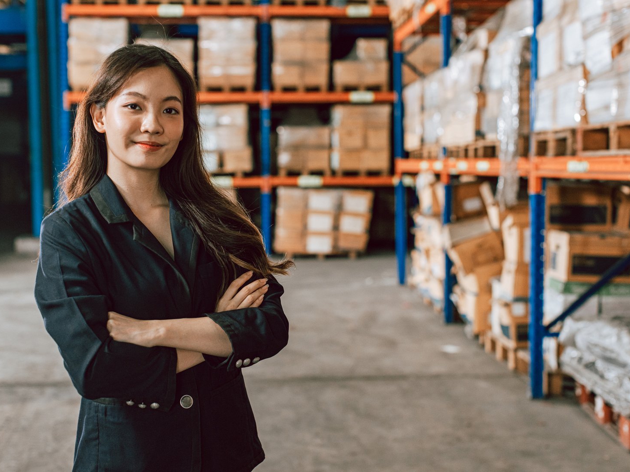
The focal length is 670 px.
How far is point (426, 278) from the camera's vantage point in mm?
7067

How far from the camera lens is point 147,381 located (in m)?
1.53

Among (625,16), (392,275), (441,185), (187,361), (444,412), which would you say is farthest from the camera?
(392,275)

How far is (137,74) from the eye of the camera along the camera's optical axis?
162 cm

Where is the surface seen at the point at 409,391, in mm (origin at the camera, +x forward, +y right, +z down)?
(4376, 617, 1022)

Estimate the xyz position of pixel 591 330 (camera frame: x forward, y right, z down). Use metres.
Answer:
(3.84, 1.59, 0.54)

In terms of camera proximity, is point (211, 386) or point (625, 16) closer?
point (211, 386)

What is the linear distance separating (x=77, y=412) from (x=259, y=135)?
8.35 meters

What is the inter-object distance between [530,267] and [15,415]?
3305 mm

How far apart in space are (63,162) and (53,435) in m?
7.20

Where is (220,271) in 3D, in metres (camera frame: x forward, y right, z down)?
(1.75, -0.25, 0.09)

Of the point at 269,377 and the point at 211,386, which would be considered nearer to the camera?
the point at 211,386

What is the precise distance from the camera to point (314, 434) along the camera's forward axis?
3.71 metres

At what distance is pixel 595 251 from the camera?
4.26 m

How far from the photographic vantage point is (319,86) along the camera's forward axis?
936 cm

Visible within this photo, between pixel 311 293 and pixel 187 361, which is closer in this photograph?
pixel 187 361

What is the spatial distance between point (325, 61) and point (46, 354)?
569 cm

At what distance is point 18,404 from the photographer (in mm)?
4155

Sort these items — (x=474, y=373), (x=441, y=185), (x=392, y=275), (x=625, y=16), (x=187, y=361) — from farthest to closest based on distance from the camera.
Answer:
(x=392, y=275), (x=441, y=185), (x=474, y=373), (x=625, y=16), (x=187, y=361)

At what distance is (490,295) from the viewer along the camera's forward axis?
537 centimetres

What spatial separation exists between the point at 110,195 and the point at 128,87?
0.27 metres

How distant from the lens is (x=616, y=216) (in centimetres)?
446

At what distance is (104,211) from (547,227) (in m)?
3.61
